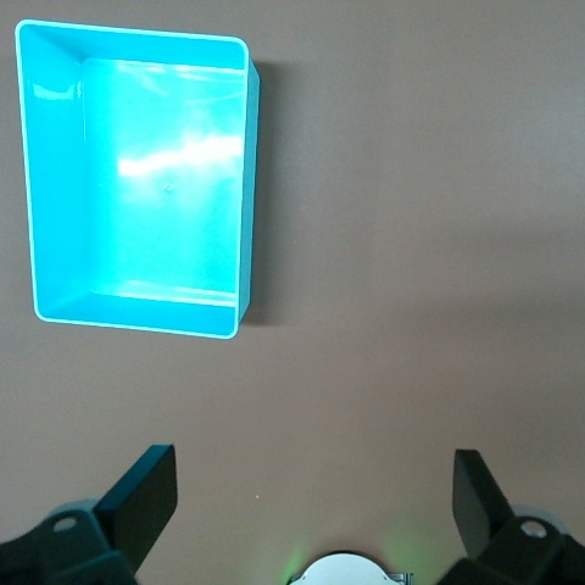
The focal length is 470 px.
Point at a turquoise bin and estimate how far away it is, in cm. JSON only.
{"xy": [139, 118], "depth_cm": 58.8}
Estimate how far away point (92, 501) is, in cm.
72.8
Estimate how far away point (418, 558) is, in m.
0.732
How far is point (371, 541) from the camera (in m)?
0.728
